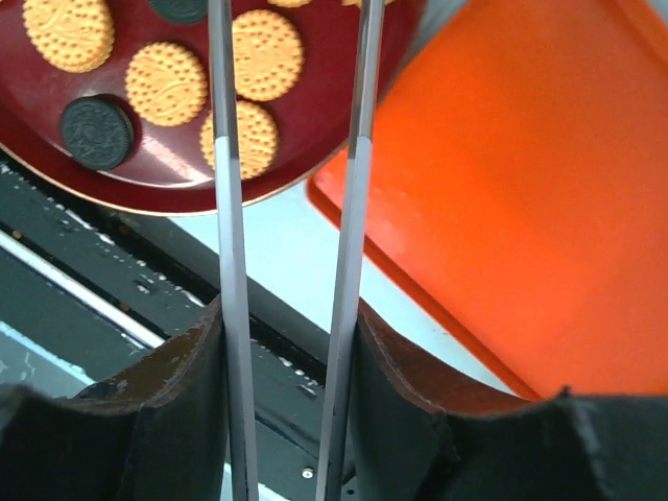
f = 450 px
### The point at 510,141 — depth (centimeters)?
about 28.9 cm

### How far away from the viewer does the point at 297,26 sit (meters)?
about 0.260 m

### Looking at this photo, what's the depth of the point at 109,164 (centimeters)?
about 27.7 cm

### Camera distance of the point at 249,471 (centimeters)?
about 11.1 cm

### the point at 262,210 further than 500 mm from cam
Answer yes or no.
no

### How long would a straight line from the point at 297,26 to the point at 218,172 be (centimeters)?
about 18.1 cm

